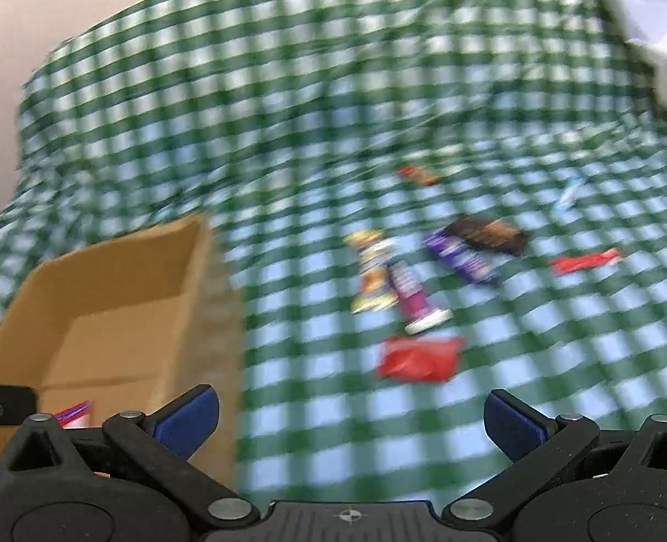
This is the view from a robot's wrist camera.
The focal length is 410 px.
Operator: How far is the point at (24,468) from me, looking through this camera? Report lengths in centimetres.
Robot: 6.3 cm.
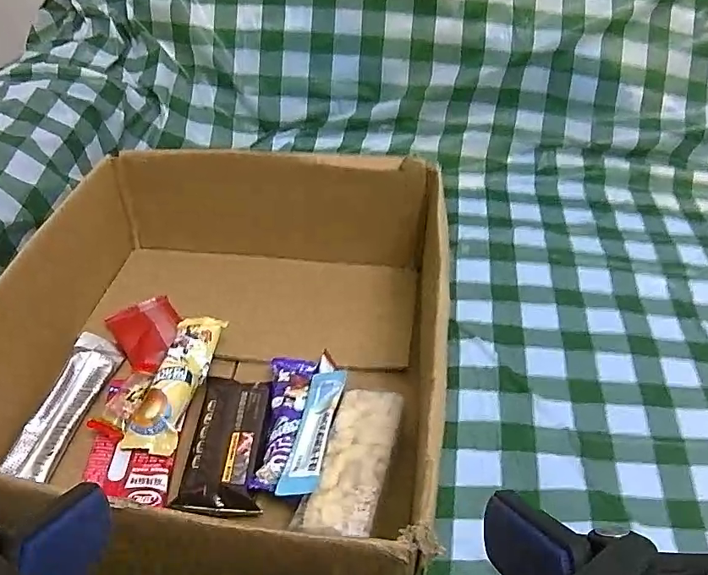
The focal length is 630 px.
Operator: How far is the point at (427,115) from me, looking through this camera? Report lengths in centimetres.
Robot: 74.7 cm.
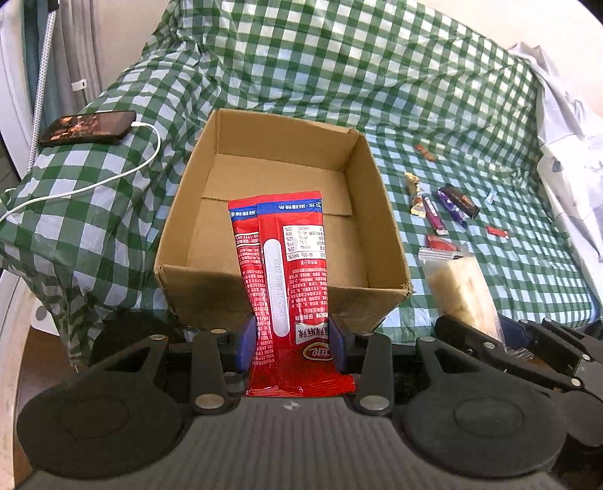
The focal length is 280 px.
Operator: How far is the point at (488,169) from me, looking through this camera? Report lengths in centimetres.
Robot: 76.1 cm.
